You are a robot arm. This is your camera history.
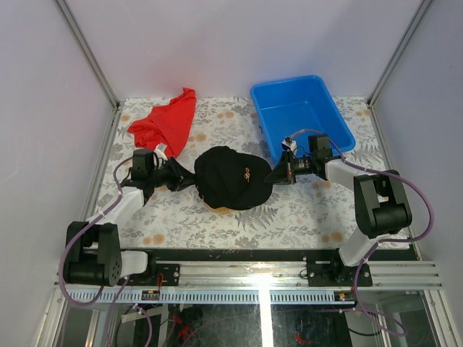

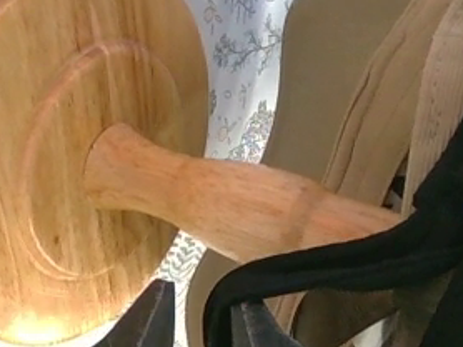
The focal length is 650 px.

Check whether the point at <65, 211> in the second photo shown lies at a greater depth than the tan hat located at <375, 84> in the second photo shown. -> Yes
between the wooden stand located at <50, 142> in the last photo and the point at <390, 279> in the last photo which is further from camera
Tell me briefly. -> My answer is the wooden stand located at <50, 142> in the last photo.
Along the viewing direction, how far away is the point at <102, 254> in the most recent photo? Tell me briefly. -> Maybe 0.261 m.
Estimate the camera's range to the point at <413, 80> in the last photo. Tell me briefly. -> Roughly 0.187 m.
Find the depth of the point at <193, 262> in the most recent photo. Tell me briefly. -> Close to 0.381 m.
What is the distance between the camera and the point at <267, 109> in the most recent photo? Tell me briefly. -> 0.417 m.
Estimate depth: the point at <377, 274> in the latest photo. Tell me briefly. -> Approximately 0.151 m.
